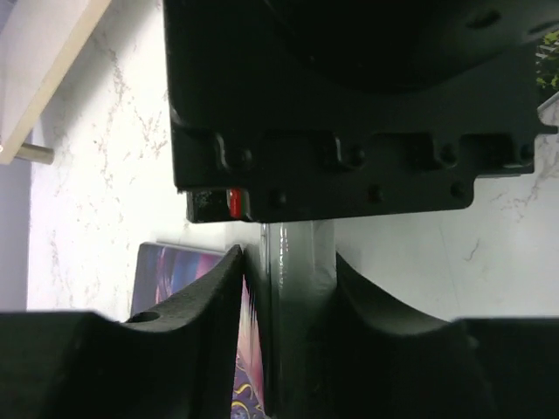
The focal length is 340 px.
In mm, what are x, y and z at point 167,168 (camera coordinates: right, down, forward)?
(-119, -42, 346)

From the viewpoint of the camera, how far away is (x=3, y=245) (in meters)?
0.562

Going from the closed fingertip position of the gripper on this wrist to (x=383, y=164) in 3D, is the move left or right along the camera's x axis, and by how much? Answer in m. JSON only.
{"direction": "right", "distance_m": 0.020}

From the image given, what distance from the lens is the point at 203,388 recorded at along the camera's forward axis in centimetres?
7.7

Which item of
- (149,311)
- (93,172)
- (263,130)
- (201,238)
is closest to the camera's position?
(263,130)

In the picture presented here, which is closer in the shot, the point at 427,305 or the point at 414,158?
the point at 414,158

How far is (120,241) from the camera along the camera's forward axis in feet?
1.248

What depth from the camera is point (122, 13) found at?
0.436 metres

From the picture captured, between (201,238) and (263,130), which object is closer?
(263,130)

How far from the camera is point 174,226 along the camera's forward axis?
0.330 metres

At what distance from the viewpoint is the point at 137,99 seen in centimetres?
39.3

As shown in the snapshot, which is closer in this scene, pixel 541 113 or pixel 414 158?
pixel 414 158

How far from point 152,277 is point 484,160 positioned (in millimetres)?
295

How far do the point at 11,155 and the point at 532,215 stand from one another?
0.584 meters

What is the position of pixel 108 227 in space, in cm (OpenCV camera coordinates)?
(-20.6, 2.0, 39.8)

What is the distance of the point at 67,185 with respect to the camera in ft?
1.548

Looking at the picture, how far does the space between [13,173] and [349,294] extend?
2.322 feet

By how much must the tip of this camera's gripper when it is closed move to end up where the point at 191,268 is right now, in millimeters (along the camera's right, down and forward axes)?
(-74, 28, 128)

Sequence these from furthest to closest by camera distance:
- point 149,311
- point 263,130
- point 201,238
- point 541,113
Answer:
point 201,238, point 541,113, point 149,311, point 263,130

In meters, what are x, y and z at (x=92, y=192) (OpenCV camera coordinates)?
(-0.244, -0.023, 0.431)

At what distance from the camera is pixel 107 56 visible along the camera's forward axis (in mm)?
446

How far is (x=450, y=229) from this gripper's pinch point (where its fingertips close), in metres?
0.104

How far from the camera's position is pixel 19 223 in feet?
1.875

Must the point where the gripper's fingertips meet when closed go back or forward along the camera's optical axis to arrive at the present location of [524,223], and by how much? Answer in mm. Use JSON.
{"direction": "forward", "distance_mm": 23}

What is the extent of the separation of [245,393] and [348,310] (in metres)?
0.185

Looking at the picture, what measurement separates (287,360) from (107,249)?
1.198 ft

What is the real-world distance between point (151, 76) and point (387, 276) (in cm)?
33.4
